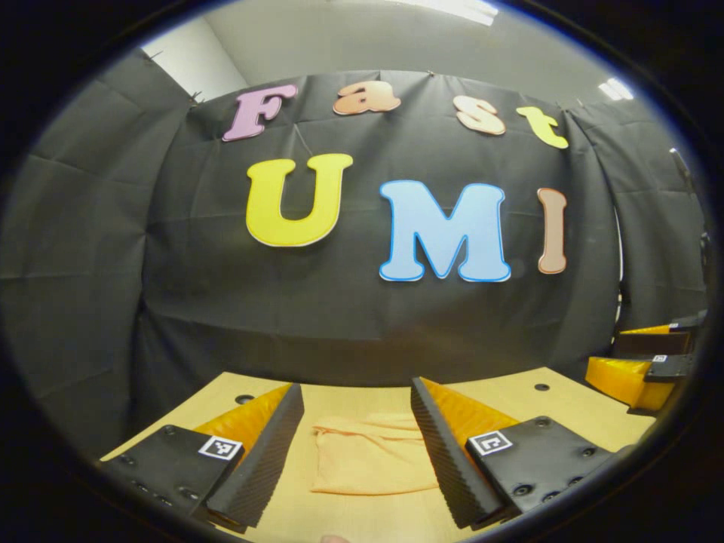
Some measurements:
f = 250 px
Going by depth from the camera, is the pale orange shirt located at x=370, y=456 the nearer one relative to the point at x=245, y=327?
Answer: Yes
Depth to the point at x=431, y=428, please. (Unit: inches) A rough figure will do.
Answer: It's 3 in away.
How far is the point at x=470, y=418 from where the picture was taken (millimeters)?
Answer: 82 mm.
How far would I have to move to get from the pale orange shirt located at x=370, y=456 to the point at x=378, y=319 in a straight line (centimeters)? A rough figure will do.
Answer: Around 41 cm.
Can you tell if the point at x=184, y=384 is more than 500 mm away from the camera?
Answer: Yes
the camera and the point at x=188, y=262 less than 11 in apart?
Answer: No
